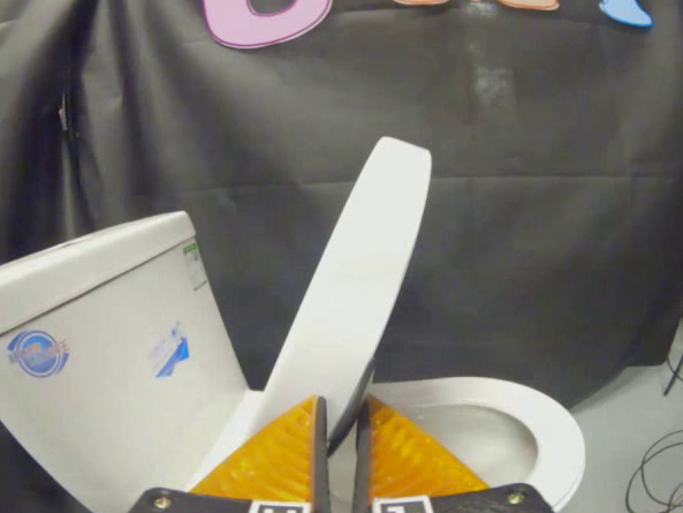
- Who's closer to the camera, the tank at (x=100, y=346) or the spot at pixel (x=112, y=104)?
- the tank at (x=100, y=346)
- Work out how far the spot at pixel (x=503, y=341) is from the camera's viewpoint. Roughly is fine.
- 74 cm
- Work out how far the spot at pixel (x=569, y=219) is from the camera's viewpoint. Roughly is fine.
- 65 cm
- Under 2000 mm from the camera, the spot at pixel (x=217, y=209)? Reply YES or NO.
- YES
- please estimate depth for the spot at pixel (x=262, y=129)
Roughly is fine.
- 71 cm
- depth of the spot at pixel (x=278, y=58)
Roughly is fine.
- 67 cm
